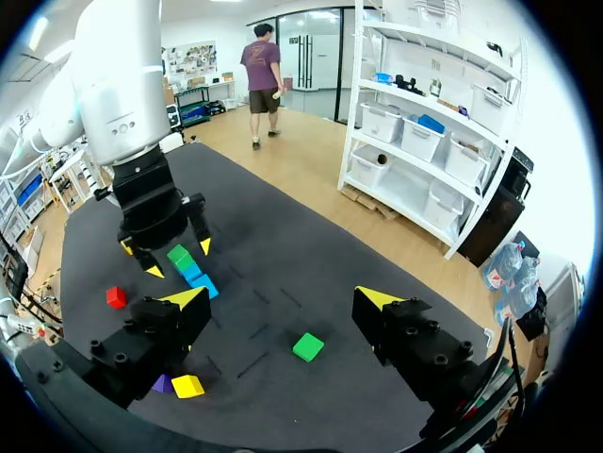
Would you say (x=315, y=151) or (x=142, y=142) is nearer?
(x=142, y=142)

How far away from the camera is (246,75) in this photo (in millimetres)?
3300

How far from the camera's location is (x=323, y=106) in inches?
119.90

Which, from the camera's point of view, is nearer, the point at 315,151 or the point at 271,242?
the point at 271,242

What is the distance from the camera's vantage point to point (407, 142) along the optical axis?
105.6cm

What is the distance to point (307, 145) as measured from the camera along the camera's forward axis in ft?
7.50

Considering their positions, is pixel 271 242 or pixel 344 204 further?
pixel 344 204

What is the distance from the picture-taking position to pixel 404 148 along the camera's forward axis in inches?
43.07

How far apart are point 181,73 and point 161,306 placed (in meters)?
3.81

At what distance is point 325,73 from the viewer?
2602mm

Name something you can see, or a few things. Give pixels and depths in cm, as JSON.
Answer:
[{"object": "desk", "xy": [268, 277], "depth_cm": 32.7}]

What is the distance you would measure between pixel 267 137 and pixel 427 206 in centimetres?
206.5

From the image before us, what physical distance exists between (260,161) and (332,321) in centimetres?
192.2

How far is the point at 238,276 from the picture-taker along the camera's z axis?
32.6 centimetres

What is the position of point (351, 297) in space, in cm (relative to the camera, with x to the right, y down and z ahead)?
(10.3, 12.8, 29.8)

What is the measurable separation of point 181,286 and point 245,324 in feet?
0.45

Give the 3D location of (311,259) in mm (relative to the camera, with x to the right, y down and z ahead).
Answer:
(41, 71, 355)

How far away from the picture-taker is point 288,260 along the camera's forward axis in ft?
1.16
